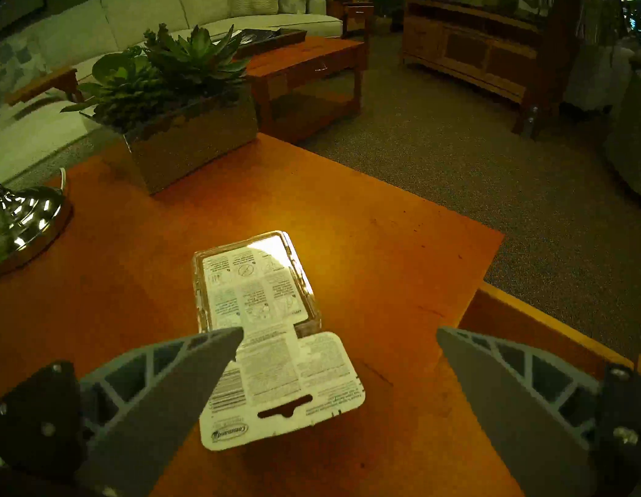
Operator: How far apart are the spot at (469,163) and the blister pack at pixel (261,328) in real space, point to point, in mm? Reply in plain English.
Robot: Measured point to point, the spot at (469,163) and the blister pack at pixel (261,328) are 1686 mm apart.
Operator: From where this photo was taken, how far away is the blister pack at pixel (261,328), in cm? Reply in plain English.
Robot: From where the picture was taken, the blister pack at pixel (261,328) is about 21.4 cm away.
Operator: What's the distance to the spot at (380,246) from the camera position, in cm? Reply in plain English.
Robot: The distance between the lens and the spot at (380,246) is 30.9 cm.
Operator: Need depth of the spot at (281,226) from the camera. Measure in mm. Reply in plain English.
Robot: In camera coordinates, the spot at (281,226) has a depth of 336 mm.
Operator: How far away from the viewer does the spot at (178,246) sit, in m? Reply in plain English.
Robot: Looking through the camera, the spot at (178,246) is about 0.319 m away.
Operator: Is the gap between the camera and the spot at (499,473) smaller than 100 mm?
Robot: Nope
